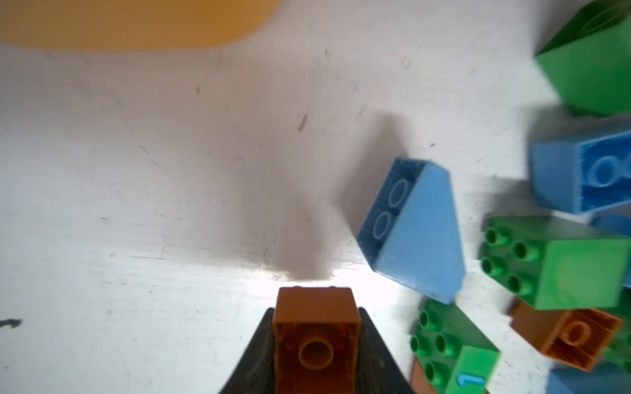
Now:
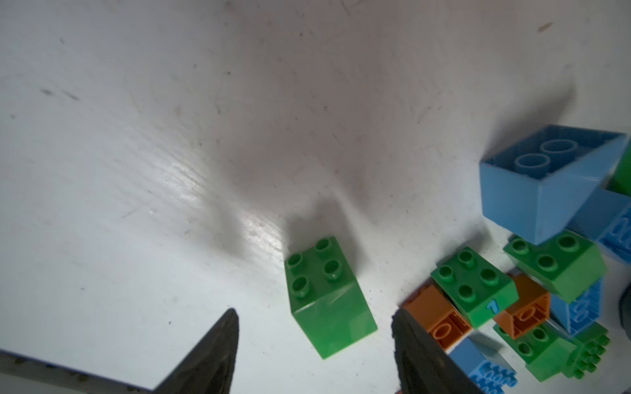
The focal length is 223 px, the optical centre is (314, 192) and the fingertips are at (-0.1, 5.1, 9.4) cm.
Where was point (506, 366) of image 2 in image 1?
out of view
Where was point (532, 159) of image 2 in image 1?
[383, 221]
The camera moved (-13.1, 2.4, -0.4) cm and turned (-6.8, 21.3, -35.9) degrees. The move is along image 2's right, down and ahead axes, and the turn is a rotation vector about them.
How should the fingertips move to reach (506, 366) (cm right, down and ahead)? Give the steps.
Match in image 1: out of view, so can't triangulate
Depth by eye: about 20.5 cm
Right of the camera: about 17.8 cm
Down from the camera: about 15.1 cm
Offset = (right, down, depth) - fingertips = (17.8, 15.1, 20.5) - (-0.1, 5.1, 9.4) = (17.9, 10.0, 11.1) cm
If I closed now, would that point be between the fingertips? no
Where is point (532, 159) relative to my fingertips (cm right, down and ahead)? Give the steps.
Match in image 1: (383, 221)
Lens distortion: small
Corrected for the turn = (383, 221) rotated by (6.8, -21.3, 35.9) degrees = (282, 204)
Disparity in x = 282 - 532 = -250 px
Pixels from centre = 282 - 314 = -32 px
Depth = (focal length * move right - pixels from centre * move ahead) / disparity = (223 * (-13.1) - (-32) * (-0.4)) / (-250) = (-2921.3 - 12.8) / (-250) = -2934.1 / (-250) = 11.7 cm
Right of the camera = (x - centre x) * depth / focal length = (532 - 314) * 11.7 / 223 = 11.4 cm
Down from the camera = (y - centre y) * depth / focal length = (159 - 192) * 11.7 / 223 = -1.7 cm
Offset = (right, down, depth) - fingertips = (11.4, -1.7, 11.7) - (-0.1, 5.1, 9.4) = (11.5, -6.8, 2.3) cm
If I closed now, would that point be between the fingertips? no
